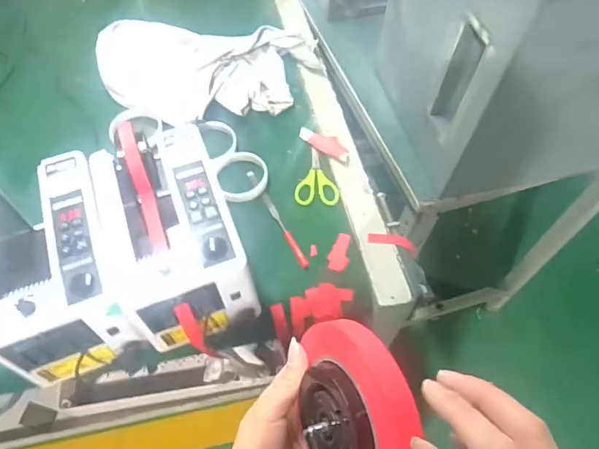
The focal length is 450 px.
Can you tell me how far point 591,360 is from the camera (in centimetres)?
128.0

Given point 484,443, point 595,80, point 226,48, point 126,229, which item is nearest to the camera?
point 484,443

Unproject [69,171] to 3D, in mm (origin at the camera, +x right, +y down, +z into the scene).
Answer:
(-268, -62, 517)

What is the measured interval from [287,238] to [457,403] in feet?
1.390

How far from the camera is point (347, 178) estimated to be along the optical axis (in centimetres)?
68.4

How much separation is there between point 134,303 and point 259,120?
40.3 centimetres

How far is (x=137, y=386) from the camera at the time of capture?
816mm

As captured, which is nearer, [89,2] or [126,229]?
[126,229]

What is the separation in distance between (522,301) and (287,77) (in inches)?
38.60

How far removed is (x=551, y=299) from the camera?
1298 mm

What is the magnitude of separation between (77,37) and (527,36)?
2.657 ft

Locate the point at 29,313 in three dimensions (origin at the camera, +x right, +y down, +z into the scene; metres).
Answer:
(-0.260, 0.086, 0.426)

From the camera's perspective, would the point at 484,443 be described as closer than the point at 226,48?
Yes

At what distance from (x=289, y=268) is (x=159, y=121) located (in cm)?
33.6

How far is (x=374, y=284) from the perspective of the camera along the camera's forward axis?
594 mm

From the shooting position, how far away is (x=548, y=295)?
1.298 m

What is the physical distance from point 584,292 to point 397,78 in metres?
0.972

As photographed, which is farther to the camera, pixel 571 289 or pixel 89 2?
pixel 571 289

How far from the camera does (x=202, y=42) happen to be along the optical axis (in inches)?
32.37

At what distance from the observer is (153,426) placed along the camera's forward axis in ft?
4.279

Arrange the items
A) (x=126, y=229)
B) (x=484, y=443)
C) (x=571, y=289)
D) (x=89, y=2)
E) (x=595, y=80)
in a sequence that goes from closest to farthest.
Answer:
(x=484, y=443)
(x=126, y=229)
(x=595, y=80)
(x=89, y=2)
(x=571, y=289)

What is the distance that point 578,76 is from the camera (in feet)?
1.714

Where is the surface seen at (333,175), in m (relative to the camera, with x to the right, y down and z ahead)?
(0.052, -0.075, 0.688)
